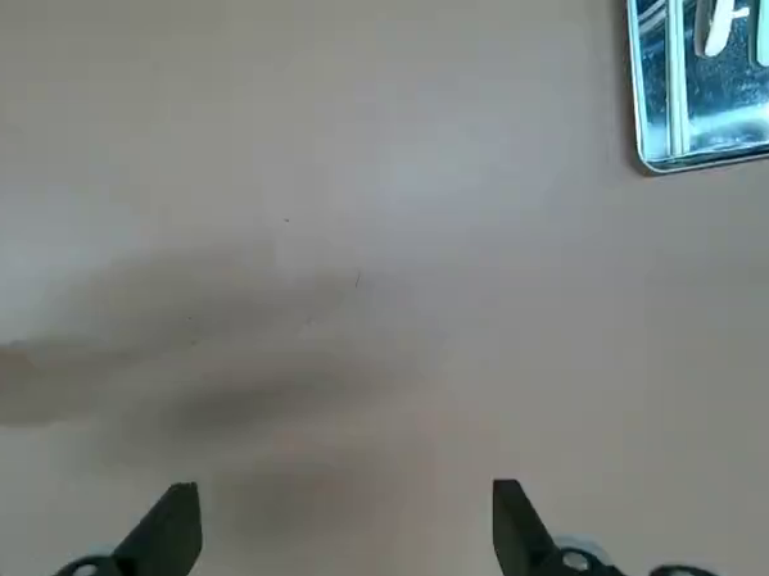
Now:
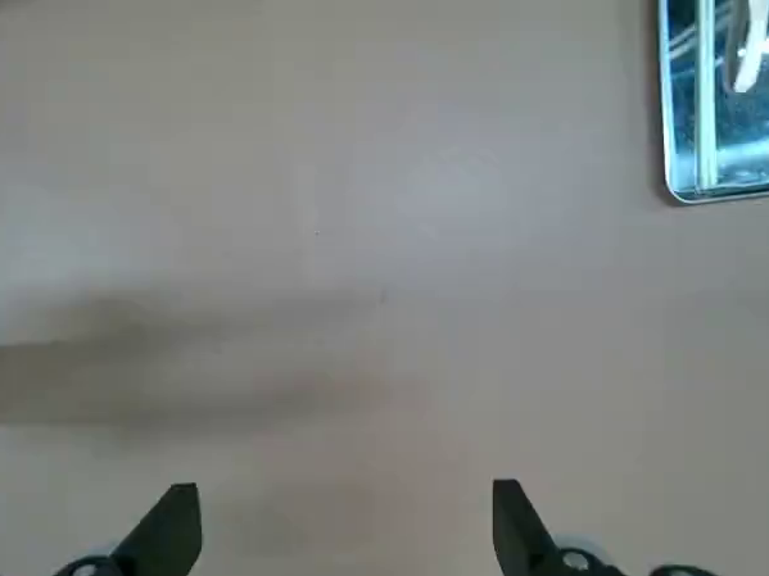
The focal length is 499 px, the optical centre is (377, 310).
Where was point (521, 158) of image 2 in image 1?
[491, 135]
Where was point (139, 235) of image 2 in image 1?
[111, 232]
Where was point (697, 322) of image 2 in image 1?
[676, 293]
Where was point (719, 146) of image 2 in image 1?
[692, 113]
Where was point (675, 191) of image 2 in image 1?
[648, 161]
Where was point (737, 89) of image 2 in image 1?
[708, 52]
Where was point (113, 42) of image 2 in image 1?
[71, 37]
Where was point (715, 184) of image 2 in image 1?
[689, 151]
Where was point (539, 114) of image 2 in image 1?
[508, 90]
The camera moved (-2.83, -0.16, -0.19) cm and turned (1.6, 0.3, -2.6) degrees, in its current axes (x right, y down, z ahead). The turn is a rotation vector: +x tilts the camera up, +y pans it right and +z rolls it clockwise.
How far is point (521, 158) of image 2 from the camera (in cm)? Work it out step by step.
Same point in image 1: (491, 135)
Lens distortion: small
With the camera's turn undone = (491, 135) rotated by (-1.6, -0.3, 2.6) degrees = (495, 156)
Shift in x = 495 - 521 = -26 px
Pixels from centre = 495 - 377 = 118 px
Depth = (focal length * move right - pixels from centre * move ahead) / shift = (499 * (-2.83) - 118 * (-0.19)) / (-26) = (-1412.17 - (-22.42)) / (-26) = -1389.75 / (-26) = 53.5 cm
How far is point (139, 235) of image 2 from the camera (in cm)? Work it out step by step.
Same point in image 1: (111, 232)
Lens distortion: small
With the camera's turn undone = (111, 232) rotated by (-1.6, -0.3, 2.6) degrees = (112, 234)
Shift in x = 112 - 139 = -27 px
Pixels from centre = 112 - 377 = -265 px
Depth = (focal length * move right - pixels from centre * move ahead) / shift = (499 * (-2.83) - (-265) * (-0.19)) / (-27) = (-1412.17 - 50.35) / (-27) = -1462.52 / (-27) = 54.2 cm
